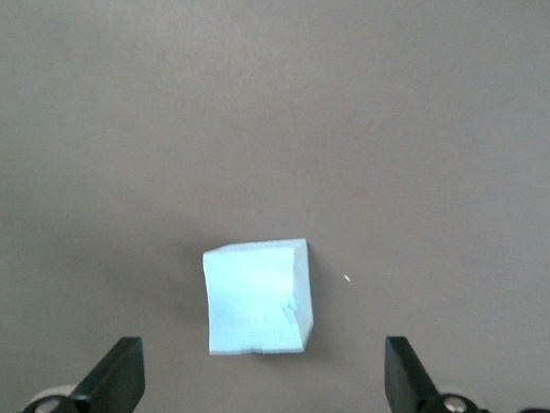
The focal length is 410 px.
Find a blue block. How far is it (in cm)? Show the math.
Pixel: (257, 281)
Edges: (208, 301), (309, 294)
Apparent span = sqrt((309 - 208)^2 + (301 - 294)^2) = 101 px
True span: about 6.9 cm
Depth = focal length * true span / apparent span = 410 * 6.9 / 101 = 28.0 cm
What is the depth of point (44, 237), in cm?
33.8
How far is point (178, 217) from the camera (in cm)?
32.0
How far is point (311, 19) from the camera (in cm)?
30.4
